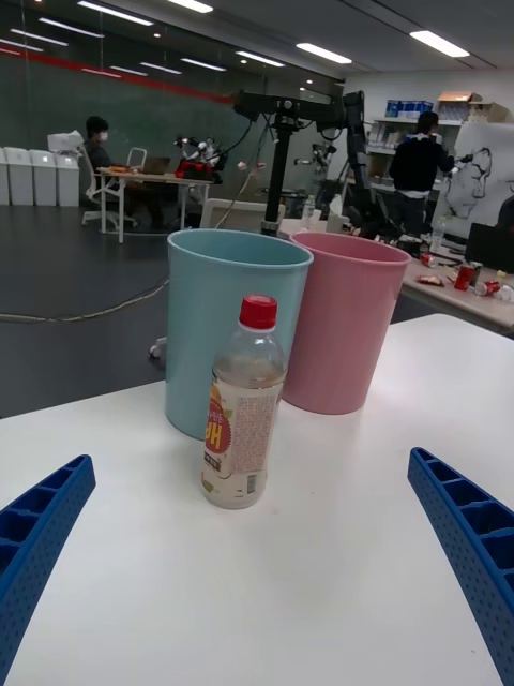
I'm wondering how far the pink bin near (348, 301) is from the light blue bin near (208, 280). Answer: I get 7.5 inches.
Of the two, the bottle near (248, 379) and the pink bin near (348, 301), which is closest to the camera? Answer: Pretty sure it's the bottle.
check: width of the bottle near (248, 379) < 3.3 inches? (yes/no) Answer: Yes.
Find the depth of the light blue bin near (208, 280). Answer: That's 16.3 inches.
